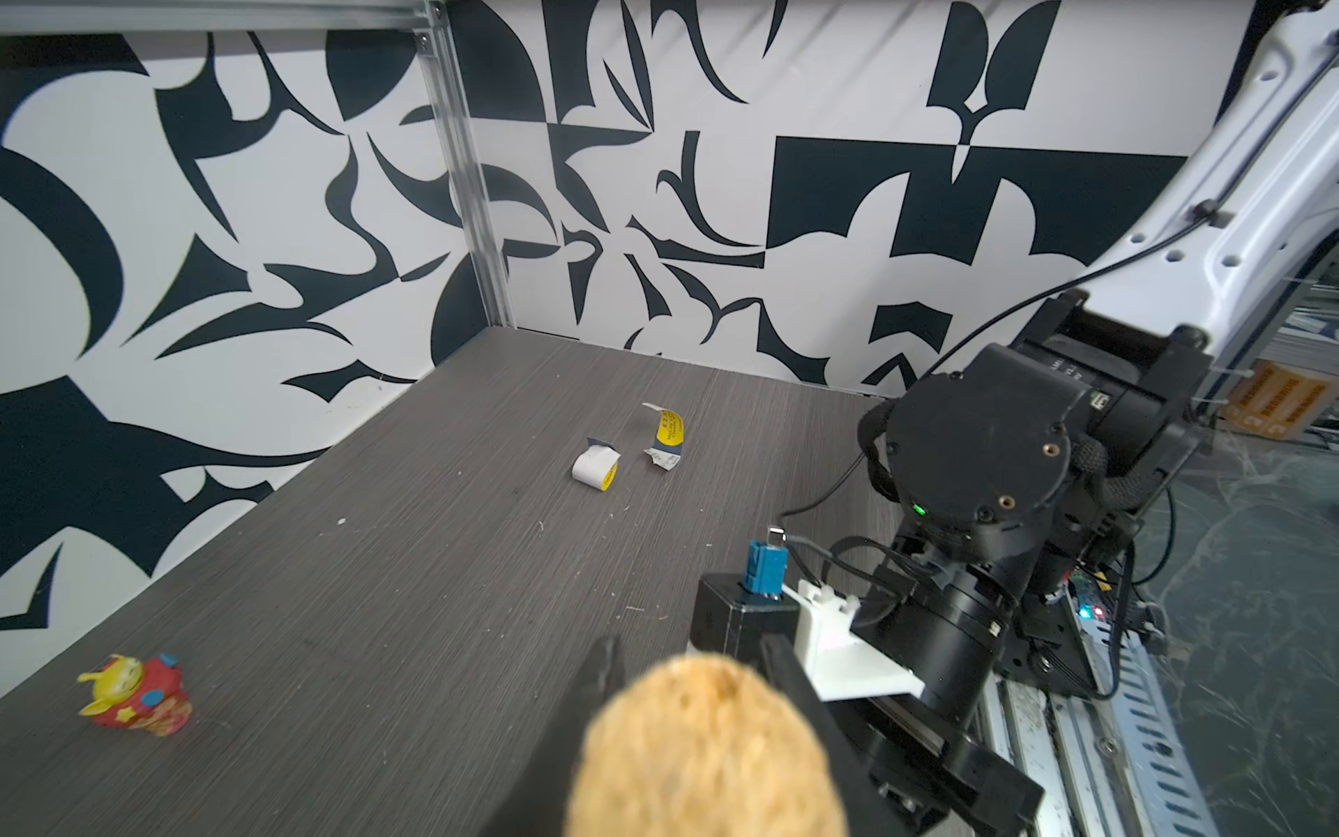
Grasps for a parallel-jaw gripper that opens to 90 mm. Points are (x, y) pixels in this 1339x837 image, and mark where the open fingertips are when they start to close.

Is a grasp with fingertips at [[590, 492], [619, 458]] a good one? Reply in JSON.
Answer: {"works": true}

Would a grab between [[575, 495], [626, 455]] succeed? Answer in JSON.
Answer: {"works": true}

